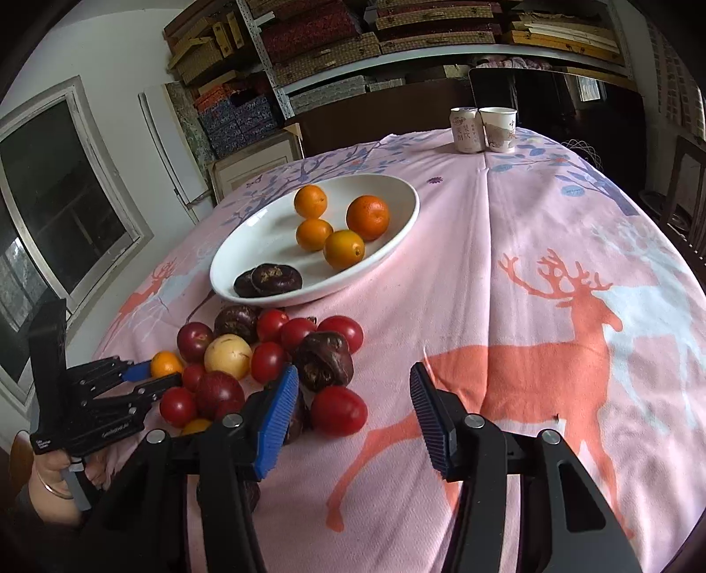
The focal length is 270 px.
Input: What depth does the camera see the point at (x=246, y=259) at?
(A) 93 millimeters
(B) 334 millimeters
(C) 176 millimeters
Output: (B)
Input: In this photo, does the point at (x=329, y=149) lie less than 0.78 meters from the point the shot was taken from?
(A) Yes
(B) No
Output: (B)
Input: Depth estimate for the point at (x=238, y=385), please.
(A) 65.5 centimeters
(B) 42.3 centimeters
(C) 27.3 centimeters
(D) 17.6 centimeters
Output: (D)
